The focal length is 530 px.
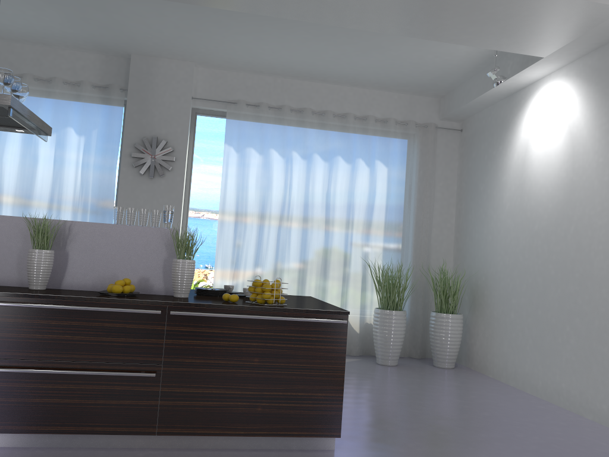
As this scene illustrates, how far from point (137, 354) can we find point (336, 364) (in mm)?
1174

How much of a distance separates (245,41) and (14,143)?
2957mm

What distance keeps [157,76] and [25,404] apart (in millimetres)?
4508

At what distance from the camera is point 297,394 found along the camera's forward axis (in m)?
3.17

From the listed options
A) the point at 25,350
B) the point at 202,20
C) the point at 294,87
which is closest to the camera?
the point at 25,350

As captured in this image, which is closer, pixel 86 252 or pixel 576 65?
pixel 86 252

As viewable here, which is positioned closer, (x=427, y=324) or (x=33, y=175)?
(x=33, y=175)

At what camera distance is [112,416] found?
2976mm

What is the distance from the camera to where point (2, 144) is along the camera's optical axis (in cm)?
616

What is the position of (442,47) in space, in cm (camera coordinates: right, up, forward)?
(146, 191, 558)

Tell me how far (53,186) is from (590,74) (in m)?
5.77

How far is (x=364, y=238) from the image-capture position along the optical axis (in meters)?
6.81

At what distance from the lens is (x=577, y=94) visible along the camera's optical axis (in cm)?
489

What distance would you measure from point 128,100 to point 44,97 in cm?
97

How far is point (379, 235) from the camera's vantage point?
6.87 meters

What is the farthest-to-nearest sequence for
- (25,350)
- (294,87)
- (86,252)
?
(294,87)
(86,252)
(25,350)

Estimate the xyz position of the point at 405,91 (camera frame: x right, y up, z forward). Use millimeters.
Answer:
(1347, 1821, 7006)

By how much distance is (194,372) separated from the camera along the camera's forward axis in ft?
10.1

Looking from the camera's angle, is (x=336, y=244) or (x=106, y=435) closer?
(x=106, y=435)

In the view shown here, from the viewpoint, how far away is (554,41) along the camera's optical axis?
15.1 ft

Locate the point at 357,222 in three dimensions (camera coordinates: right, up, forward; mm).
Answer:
(682, 73, 6837)

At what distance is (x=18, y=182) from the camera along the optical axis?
6.10 meters

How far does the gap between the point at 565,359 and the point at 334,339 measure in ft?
8.86
